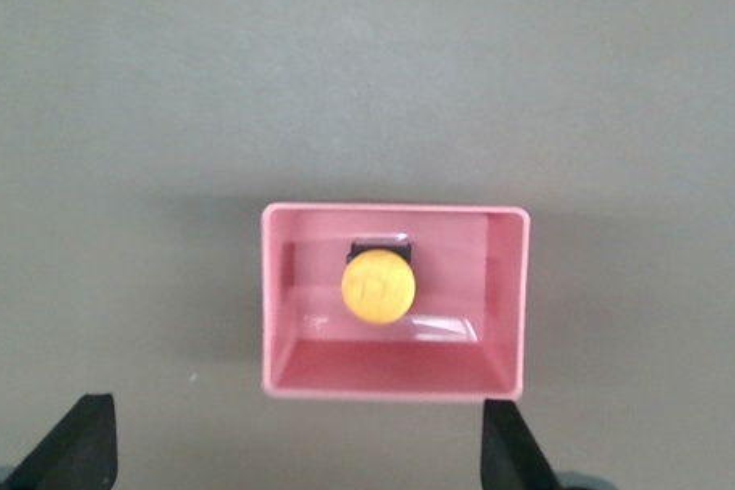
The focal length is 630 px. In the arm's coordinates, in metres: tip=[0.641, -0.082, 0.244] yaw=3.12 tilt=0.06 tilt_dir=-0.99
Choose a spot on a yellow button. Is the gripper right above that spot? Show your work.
Yellow button: pixel (379, 286)
Spot straight below the gripper: (339, 254)
Error right in the image: about 0.025 m
Error up in the image: about -0.003 m
Image right, in the arm's axes = (cos(yaw), sin(yaw)) = (cos(3.12), sin(3.12)) = (-1.000, 0.022)
Image up, in the arm's axes = (-sin(yaw), cos(yaw)) = (-0.022, -1.000)
Move = error right * image right + error up * image up = 0.025 * (-1.000, 0.022) + (-0.003) * (-0.022, -1.000) = (-0.025, 0.004) m
Target = tip + move = (0.641, -0.082) + (-0.025, 0.004) = (0.616, -0.078) m
Length of the move = sqrt((-0.025)^2 + 0.004^2) = 0.025 m
Lined up (within 0.02 m)? 0.025 >= 0.02, so no
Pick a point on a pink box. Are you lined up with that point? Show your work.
Pink box: pixel (458, 345)
Spot straight below the gripper: (339, 254)
Error right in the image: about 0.077 m
Error up in the image: about -0.061 m
Image right, in the arm's axes = (cos(yaw), sin(yaw)) = (cos(3.12), sin(3.12)) = (-1.000, 0.022)
Image up, in the arm's axes = (-sin(yaw), cos(yaw)) = (-0.022, -1.000)
Move = error right * image right + error up * image up = 0.077 * (-1.000, 0.022) + (-0.061) * (-0.022, -1.000) = (-0.076, 0.063) m
Target = tip + move = (0.641, -0.082) + (-0.076, 0.063) = (0.565, -0.019) m
Length of the move = sqrt((-0.076)^2 + 0.063^2) = 0.099 m
Lined up (within 0.02 m)? 0.099 >= 0.02, so no
